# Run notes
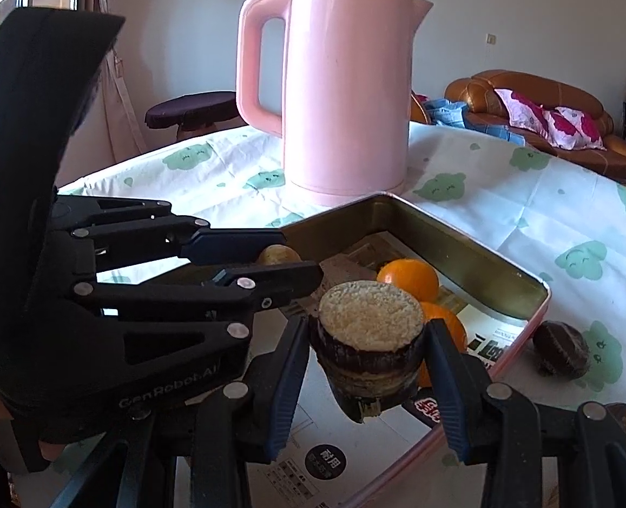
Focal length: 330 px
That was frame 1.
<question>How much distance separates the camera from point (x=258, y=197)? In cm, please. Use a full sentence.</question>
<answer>In camera coordinates, point (x=258, y=197) has a depth of 34.8 centimeters.</answer>
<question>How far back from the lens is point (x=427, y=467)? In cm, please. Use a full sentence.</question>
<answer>The z-distance from the camera to point (x=427, y=467) is 12.8 centimeters.</answer>
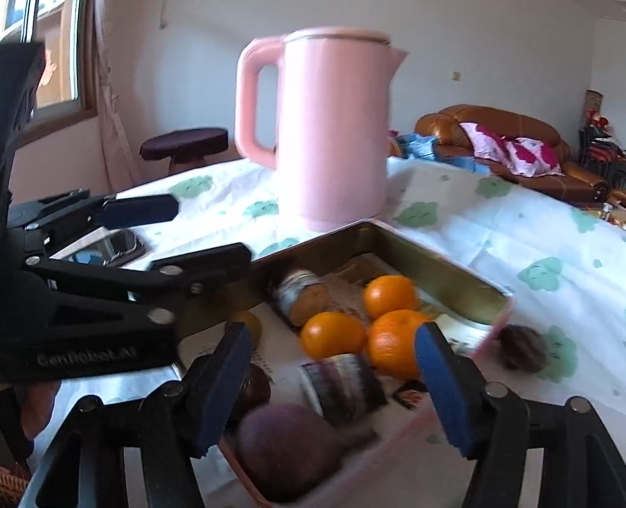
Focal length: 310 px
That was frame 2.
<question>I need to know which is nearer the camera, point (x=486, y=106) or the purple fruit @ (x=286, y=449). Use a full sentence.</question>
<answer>Comparing how far point (x=486, y=106) and the purple fruit @ (x=286, y=449) are from the camera, the nearer is the purple fruit @ (x=286, y=449).</answer>
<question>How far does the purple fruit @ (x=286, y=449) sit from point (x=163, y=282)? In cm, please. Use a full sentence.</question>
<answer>The purple fruit @ (x=286, y=449) lies at a distance from point (x=163, y=282) of about 7.6 centimeters.</answer>
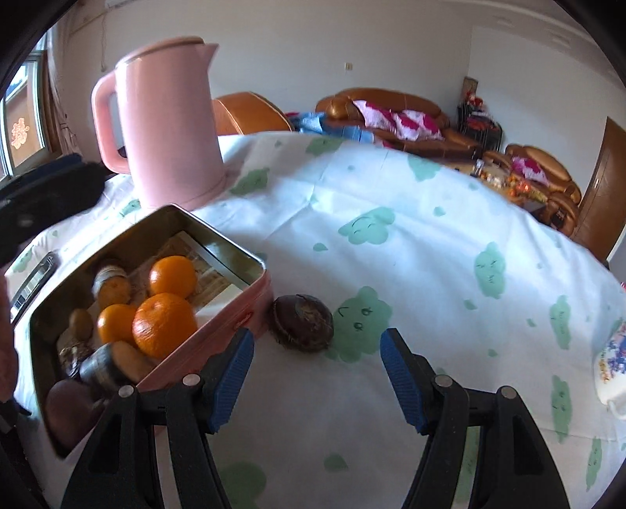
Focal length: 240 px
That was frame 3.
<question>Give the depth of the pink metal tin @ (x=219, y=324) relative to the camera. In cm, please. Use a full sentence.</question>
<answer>In this image, the depth of the pink metal tin @ (x=219, y=324) is roughly 11.9 centimeters.</answer>
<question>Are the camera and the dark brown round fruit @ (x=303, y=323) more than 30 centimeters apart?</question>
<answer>no</answer>
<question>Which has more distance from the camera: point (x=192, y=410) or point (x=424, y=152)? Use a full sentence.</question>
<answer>Depth comparison of point (x=424, y=152) and point (x=192, y=410): the farther is point (x=424, y=152).</answer>
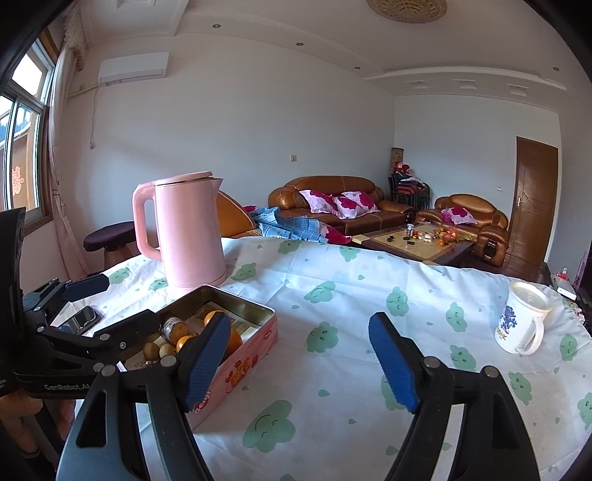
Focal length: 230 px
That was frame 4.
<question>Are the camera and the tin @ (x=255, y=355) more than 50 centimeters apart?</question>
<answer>no</answer>
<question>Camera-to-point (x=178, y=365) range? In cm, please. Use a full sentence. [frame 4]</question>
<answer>The image puts point (x=178, y=365) at a depth of 7.5 centimeters.</answer>
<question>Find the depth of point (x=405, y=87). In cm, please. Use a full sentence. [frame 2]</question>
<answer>The estimated depth of point (x=405, y=87) from the camera is 229.8 centimeters.</answer>
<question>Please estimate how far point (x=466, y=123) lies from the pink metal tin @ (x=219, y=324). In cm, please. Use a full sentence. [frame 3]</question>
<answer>The pink metal tin @ (x=219, y=324) lies at a distance from point (x=466, y=123) of about 415.6 centimeters.</answer>
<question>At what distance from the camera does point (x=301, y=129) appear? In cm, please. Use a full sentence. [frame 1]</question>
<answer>The image puts point (x=301, y=129) at a depth of 31.2 centimeters.</answer>
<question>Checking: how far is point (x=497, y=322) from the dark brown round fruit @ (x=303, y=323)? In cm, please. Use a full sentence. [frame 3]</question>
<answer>The vector from point (x=497, y=322) to the dark brown round fruit @ (x=303, y=323) has a length of 17.5 centimeters.</answer>
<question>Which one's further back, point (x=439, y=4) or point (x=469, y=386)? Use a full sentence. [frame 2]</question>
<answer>Given point (x=439, y=4) and point (x=469, y=386), the farther one from the lens is point (x=439, y=4).</answer>
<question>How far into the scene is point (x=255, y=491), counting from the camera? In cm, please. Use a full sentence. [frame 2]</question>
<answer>Seen from the camera, point (x=255, y=491) lies at a depth of 8.9 centimeters.</answer>
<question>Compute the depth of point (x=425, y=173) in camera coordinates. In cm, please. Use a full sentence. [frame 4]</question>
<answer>Measured from the camera, point (x=425, y=173) is 368.8 centimeters away.</answer>
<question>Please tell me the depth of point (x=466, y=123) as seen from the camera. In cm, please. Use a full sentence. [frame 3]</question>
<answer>The range from the camera to point (x=466, y=123) is 264.7 centimeters.</answer>
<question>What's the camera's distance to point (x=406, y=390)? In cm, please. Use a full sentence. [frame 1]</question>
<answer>The depth of point (x=406, y=390) is 10.9 centimeters.</answer>
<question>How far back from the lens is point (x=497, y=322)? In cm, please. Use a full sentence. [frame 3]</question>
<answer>Looking through the camera, point (x=497, y=322) is about 16.8 centimeters away.</answer>
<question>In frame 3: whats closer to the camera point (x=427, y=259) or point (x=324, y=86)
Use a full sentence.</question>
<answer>In the comparison between point (x=427, y=259) and point (x=324, y=86), the closer to the camera is point (x=427, y=259).</answer>
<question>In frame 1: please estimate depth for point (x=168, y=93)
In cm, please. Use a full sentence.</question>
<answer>The distance between the camera and point (x=168, y=93) comes out to 202.8 centimeters.</answer>
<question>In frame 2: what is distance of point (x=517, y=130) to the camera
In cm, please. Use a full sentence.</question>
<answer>Point (x=517, y=130) sits 234.8 centimeters from the camera.</answer>
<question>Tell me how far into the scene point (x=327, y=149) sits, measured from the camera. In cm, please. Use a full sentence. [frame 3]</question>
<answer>The estimated depth of point (x=327, y=149) from the camera is 29.0 centimeters.</answer>
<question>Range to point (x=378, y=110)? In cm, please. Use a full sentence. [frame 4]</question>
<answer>Seen from the camera, point (x=378, y=110) lies at a depth of 356.2 centimeters.</answer>
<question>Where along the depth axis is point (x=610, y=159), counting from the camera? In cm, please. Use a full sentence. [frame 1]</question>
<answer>The depth of point (x=610, y=159) is 181.2 centimeters.</answer>
